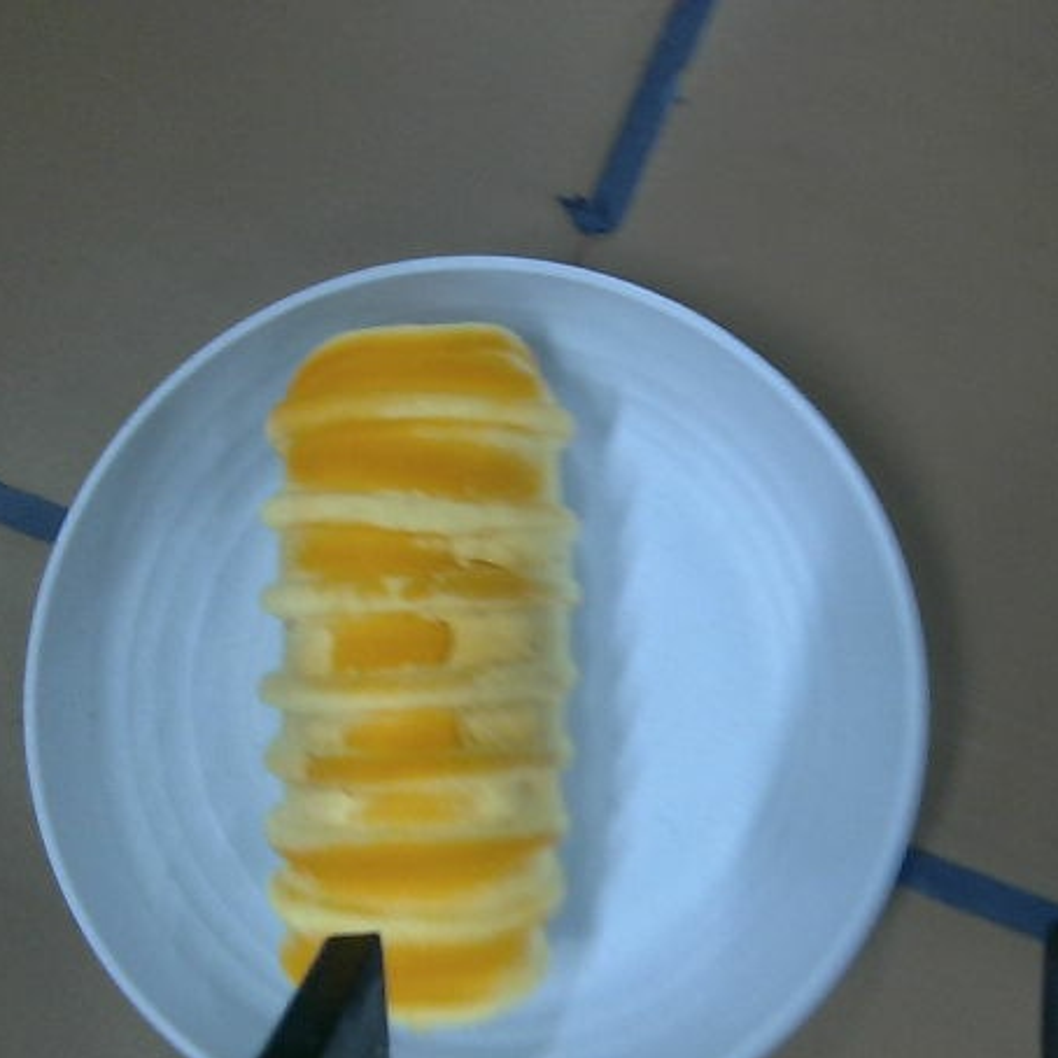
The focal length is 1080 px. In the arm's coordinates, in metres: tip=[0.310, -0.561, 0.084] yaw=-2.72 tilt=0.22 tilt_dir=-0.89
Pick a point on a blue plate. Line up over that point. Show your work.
Blue plate: at (798, 700)
Where the gripper would land: (703, 846)
Offset right in the picture ~ 0.023 m
Offset up in the picture ~ 0.034 m
Picture right, in the arm's axes = (cos(yaw), sin(yaw)) = (cos(-2.72), sin(-2.72)) = (-0.912, -0.409)
Picture up, in the arm's axes = (-sin(yaw), cos(yaw)) = (0.409, -0.912)
Move = offset right * picture right + offset up * picture up = 0.023 * (-0.912, -0.409) + 0.034 * (0.409, -0.912) = (-0.007, -0.040) m
New position = tip + move = (0.310, -0.561) + (-0.007, -0.040) = (0.303, -0.601) m
Length of the move = sqrt((-0.007)**2 + (-0.040)**2) = 0.041 m
Already lined up (within 0.02 m)? 0.041 >= 0.02, so no
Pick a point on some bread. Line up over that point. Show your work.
Bread: at (415, 674)
Where the gripper would land: (703, 846)
Offset right in the picture ~ -0.056 m
Offset up in the picture ~ 0.042 m
Picture right, in the arm's axes = (cos(yaw), sin(yaw)) = (cos(-2.72), sin(-2.72)) = (-0.912, -0.409)
Picture up, in the arm's axes = (-sin(yaw), cos(yaw)) = (0.409, -0.912)
Move = offset right * picture right + offset up * picture up = -0.056 * (-0.912, -0.409) + 0.042 * (0.409, -0.912) = (0.068, -0.015) m
New position = tip + move = (0.310, -0.561) + (0.068, -0.015) = (0.378, -0.576) m
Length of the move = sqrt(0.068**2 + (-0.015)**2) = 0.070 m
Already lined up (within 0.02 m)? 0.070 >= 0.02, so no
